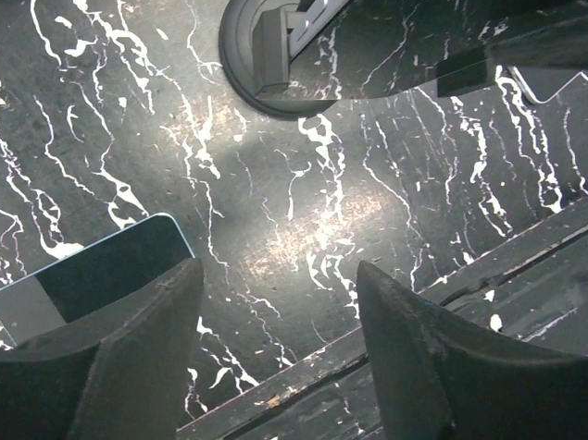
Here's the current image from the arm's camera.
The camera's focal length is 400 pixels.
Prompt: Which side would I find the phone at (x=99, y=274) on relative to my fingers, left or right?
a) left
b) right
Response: a

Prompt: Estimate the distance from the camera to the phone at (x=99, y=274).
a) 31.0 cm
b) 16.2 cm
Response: a

